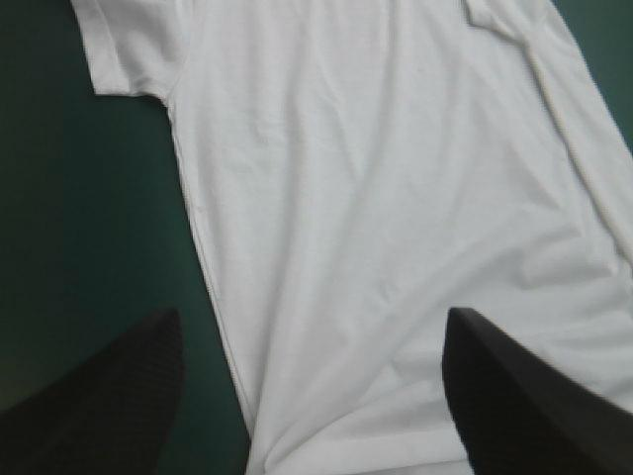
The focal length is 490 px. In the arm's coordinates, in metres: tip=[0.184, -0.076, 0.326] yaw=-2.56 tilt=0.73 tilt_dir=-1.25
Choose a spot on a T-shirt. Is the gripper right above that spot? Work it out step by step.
T-shirt: at (396, 217)
Spot straight below the gripper: (241, 371)
Gap right in the picture ≈ 0.125 m
Gap up in the picture ≈ 0.120 m
Picture right, in the arm's axes = (cos(yaw), sin(yaw)) = (cos(-2.56), sin(-2.56)) = (-0.836, -0.549)
Picture up, in the arm's axes = (-sin(yaw), cos(yaw)) = (0.549, -0.836)
Move = gap right · picture right + gap up · picture up = 0.125 · (-0.836, -0.549) + 0.120 · (0.549, -0.836) = (-0.039, -0.169) m
Goal = tip + move = (0.184, -0.076) + (-0.039, -0.169) = (0.145, -0.245) m
Length of the move = √((-0.039)² + (-0.169)²) = 0.173 m
Lined up (within 0.02 m)? 0.173 ≥ 0.02, so no
